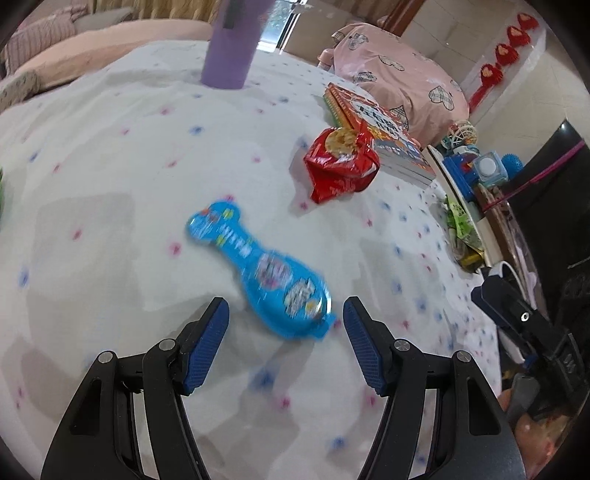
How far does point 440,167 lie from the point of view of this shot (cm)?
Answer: Approximately 103.8 centimeters.
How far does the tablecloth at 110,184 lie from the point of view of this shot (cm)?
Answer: Approximately 12.3 centimeters.
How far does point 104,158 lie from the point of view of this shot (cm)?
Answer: Approximately 12.9 centimeters.
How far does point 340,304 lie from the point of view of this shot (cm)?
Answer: Approximately 14.5 centimeters.
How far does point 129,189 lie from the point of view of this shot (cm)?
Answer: Approximately 12.8 centimeters.
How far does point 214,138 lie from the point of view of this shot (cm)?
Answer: Approximately 17.9 centimeters.
